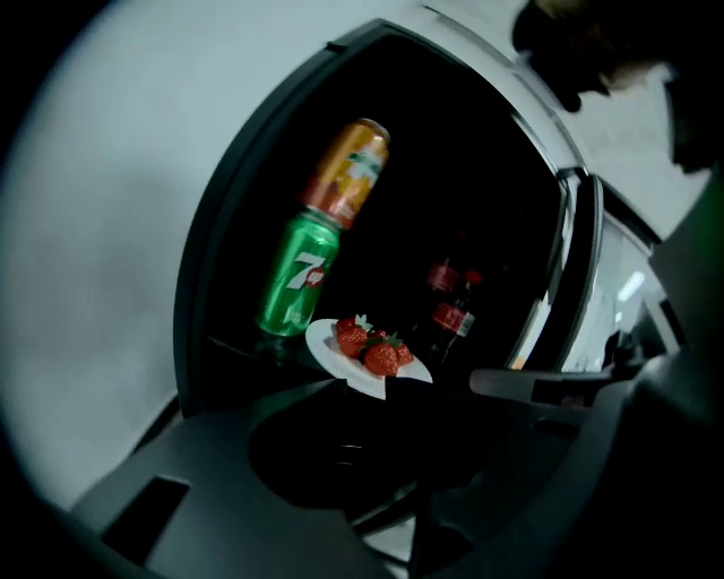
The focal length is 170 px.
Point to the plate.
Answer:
[348, 368]

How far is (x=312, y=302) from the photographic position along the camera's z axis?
6.29 inches

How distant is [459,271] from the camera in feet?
0.879

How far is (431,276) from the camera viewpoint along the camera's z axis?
0.286 metres

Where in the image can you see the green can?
[296, 276]

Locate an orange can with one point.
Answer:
[345, 170]

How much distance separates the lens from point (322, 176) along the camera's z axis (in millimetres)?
124
